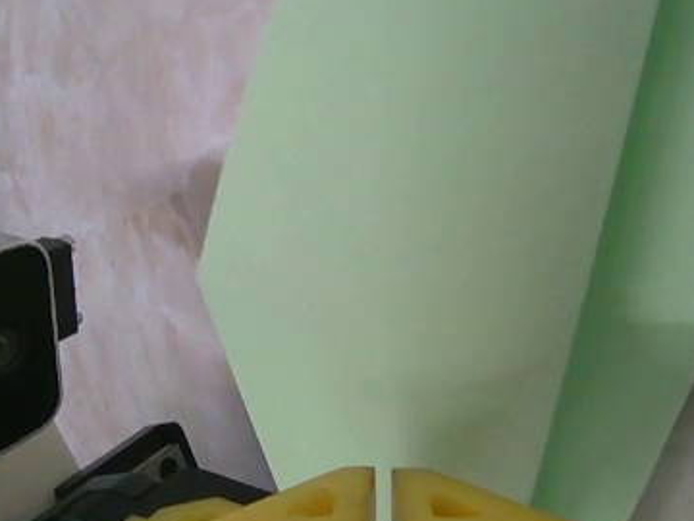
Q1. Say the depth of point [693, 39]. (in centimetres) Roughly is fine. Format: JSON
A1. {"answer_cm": 8}

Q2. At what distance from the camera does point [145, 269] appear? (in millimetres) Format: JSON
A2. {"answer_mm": 256}

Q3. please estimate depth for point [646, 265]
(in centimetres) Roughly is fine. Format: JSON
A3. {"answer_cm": 10}

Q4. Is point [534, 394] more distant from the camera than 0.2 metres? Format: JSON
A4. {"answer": false}

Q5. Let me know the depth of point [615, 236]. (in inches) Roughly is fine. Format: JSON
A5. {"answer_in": 4}

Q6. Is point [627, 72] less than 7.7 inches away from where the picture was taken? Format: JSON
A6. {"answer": true}

